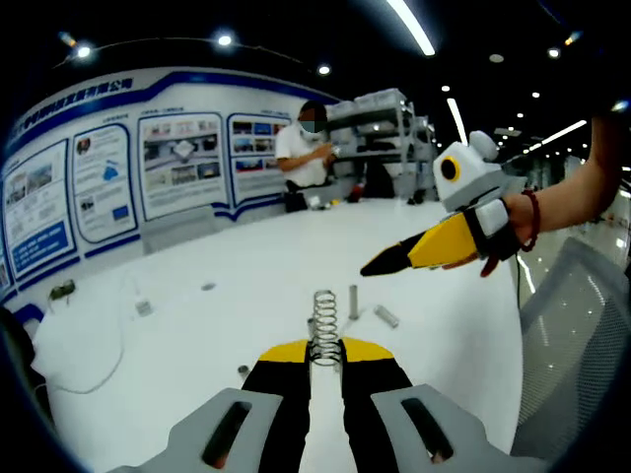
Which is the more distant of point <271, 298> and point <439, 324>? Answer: point <271, 298>
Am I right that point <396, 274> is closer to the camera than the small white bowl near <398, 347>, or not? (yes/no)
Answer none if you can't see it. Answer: none
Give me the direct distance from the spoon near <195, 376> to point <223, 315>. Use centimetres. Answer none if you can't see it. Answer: none
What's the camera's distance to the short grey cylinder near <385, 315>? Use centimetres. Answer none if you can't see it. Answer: 29.5 cm
